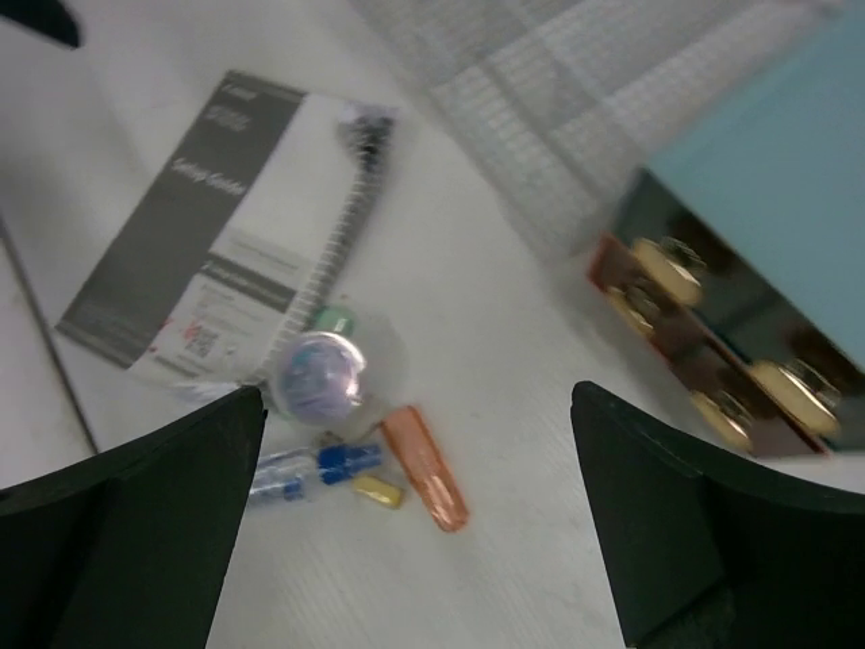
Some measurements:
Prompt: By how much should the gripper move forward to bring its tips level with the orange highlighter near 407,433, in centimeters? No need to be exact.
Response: 9 cm.

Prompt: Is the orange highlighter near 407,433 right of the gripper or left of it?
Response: Confirmed: left.

